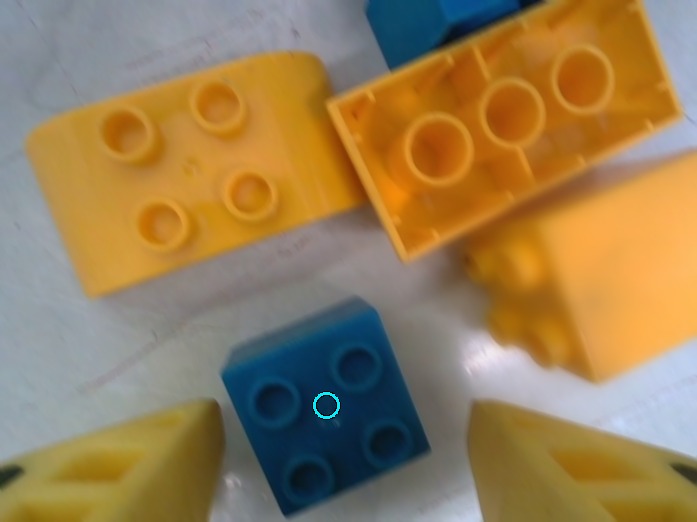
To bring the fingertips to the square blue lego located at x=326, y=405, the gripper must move 0.4 cm left, 1.2 cm up and 0.6 cm back.
